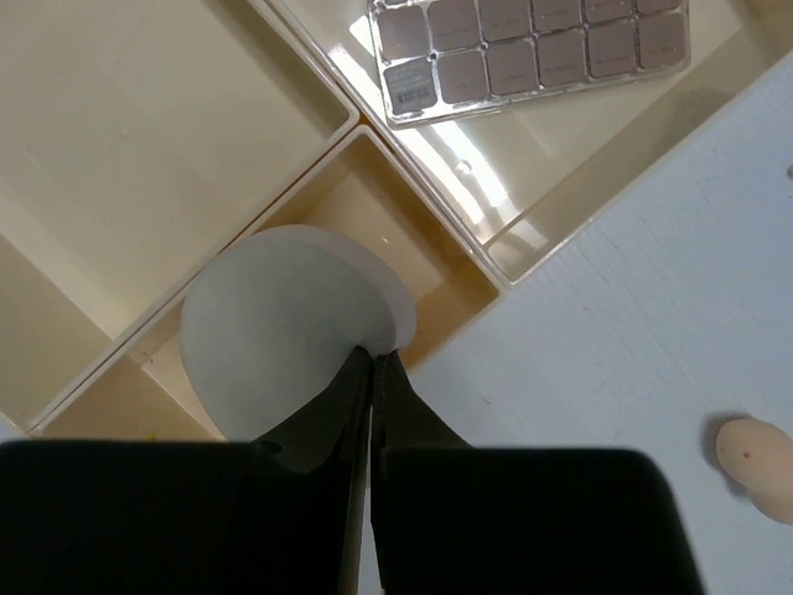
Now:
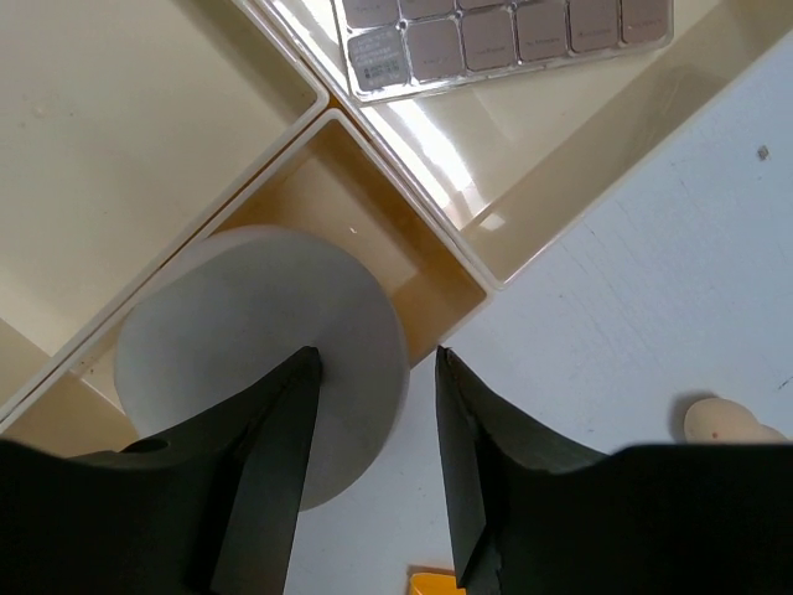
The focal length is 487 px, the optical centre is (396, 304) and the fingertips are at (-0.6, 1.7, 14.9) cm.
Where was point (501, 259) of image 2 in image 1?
[514, 261]
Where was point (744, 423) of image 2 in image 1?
[779, 444]
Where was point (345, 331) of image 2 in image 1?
[376, 330]
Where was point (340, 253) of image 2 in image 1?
[368, 254]
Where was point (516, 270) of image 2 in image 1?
[527, 270]
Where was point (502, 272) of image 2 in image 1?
[514, 272]
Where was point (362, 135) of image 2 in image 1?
[387, 148]
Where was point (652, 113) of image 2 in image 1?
[672, 129]
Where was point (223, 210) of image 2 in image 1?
[267, 211]
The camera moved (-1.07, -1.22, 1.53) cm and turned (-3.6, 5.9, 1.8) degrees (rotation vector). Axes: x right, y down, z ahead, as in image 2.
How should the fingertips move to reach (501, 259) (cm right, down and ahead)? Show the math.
Match in image 1: (514, 261)
Lens distortion: small
With the camera's turn undone = (514, 261) rotated by (3.6, -5.9, -1.8) degrees = (461, 228)
Disparity in x = 461 - 501 = -40 px
Pixels from centre = 461 - 396 = 65 px
Depth = (focal length * move right - pixels from centre * move ahead) / disparity = (487 * (-1.07) - 65 * 1.53) / (-40) = (-521.09 - 99.45) / (-40) = -620.54 / (-40) = 15.5 cm
Right of the camera = (x - centre x) * depth / focal length = (501 - 396) * 15.5 / 487 = 3.3 cm
Down from the camera = (y - centre y) * depth / focal length = (259 - 304) * 15.5 / 487 = -1.4 cm
From the fingertips = (right, down, depth) - fingertips = (3.3, -1.4, 15.5) - (-0.6, 1.7, 14.9) = (3.9, -3.1, 0.6) cm
Would the fingertips close on that exact spot? no
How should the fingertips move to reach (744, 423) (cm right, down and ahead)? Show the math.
Match in image 1: (779, 444)
Lens distortion: small
With the camera's turn undone = (779, 444) rotated by (3.6, -5.9, -1.8) degrees = (702, 393)
Disparity in x = 702 - 744 = -42 px
Pixels from centre = 702 - 396 = 306 px
Depth = (focal length * move right - pixels from centre * move ahead) / disparity = (487 * (-1.07) - 306 * 1.53) / (-42) = (-521.09 - 468.18) / (-42) = -989.27 / (-42) = 23.6 cm
Right of the camera: about 17.1 cm
Down from the camera: about 5.8 cm
From the fingertips = (right, down, depth) - fingertips = (17.1, 5.8, 23.6) - (-0.6, 1.7, 14.9) = (17.7, 4.1, 8.7) cm
Would the fingertips close on that exact spot? no
